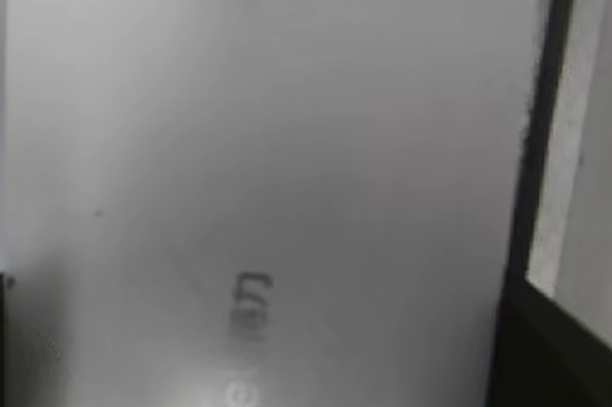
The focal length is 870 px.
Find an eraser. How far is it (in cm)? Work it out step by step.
Position in the image: (264, 109)
Opposite edges: (4, 172), (514, 189)
Size in pixels = sqrt((514 - 4)**2 + (189 - 172)**2) = 510 px
Actual size ~ 6.1 cm
Depth = focal length * actual size / size in pixels = 870 * 6.1 / 510 = 10.4 cm
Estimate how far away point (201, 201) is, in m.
0.105
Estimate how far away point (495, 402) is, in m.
0.106
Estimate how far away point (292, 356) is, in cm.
10.7
